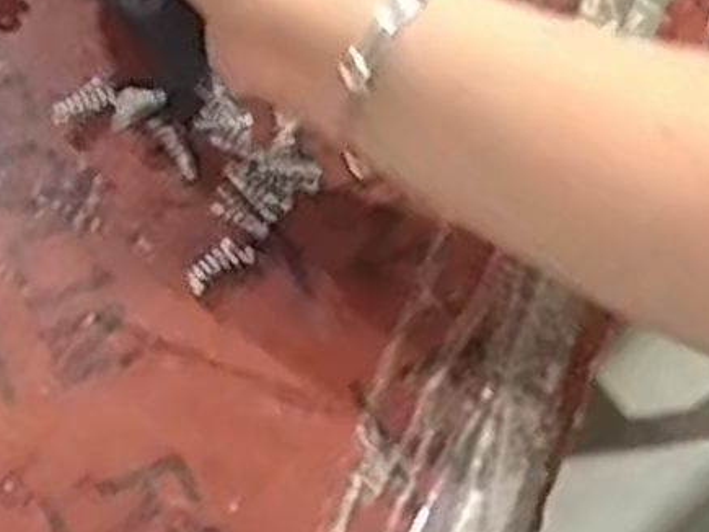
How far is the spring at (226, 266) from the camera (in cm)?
44.1
